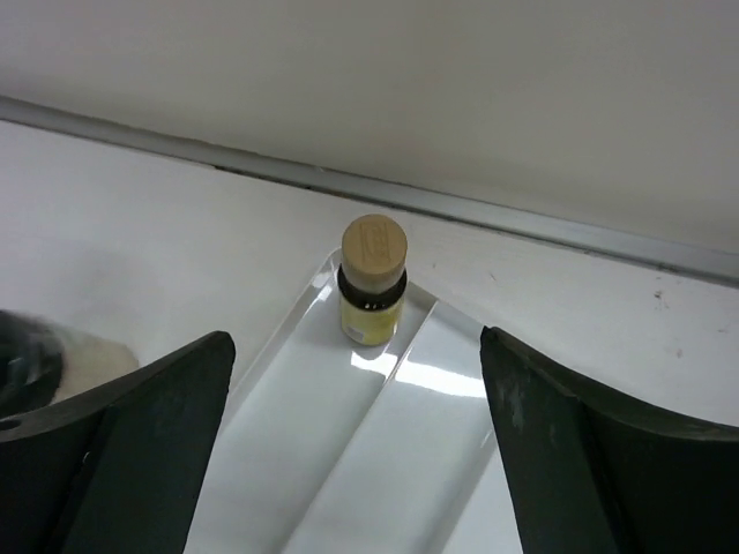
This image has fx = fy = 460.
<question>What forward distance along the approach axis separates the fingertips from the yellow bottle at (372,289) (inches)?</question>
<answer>2.0 inches.</answer>
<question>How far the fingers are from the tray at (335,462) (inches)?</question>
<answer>Approximately 7.6 inches.</answer>
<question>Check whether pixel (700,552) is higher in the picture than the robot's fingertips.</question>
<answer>No.</answer>
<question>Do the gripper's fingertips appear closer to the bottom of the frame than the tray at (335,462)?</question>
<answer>No.</answer>
